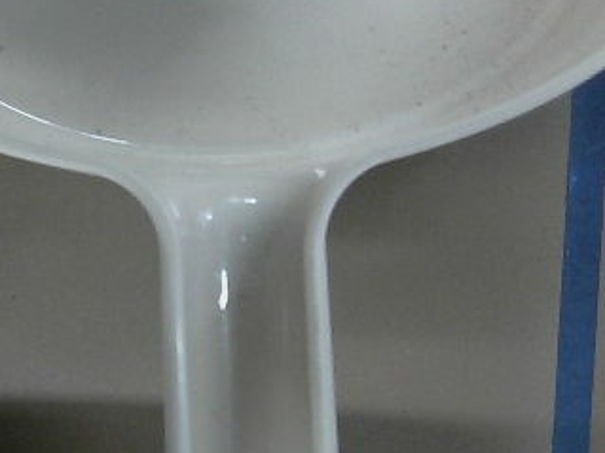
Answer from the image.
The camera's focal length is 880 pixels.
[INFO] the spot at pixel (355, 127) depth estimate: 21cm
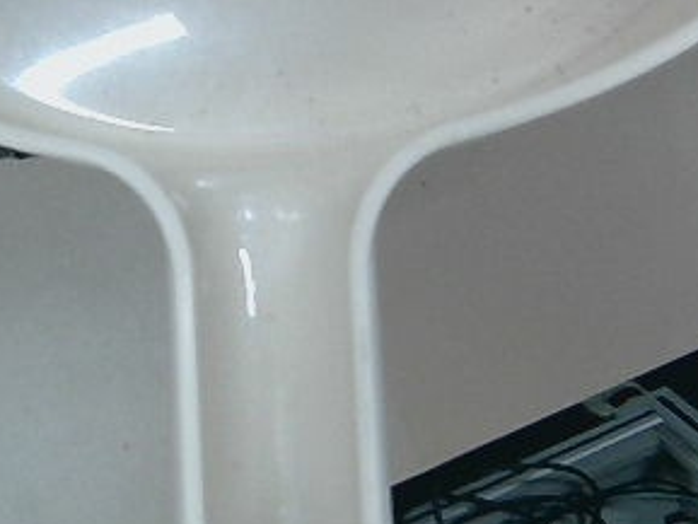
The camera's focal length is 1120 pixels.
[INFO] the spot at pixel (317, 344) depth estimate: 16cm
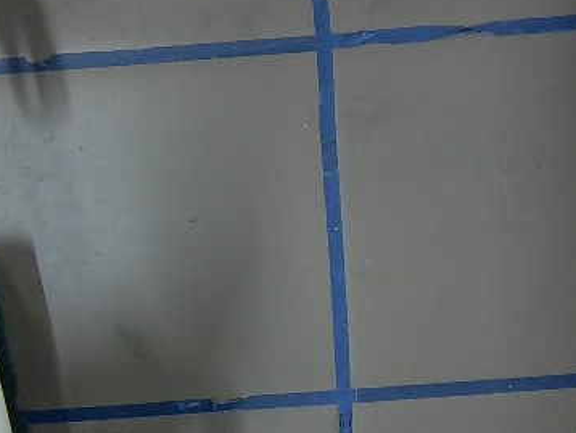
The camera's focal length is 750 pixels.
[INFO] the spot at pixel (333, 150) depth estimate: 48cm
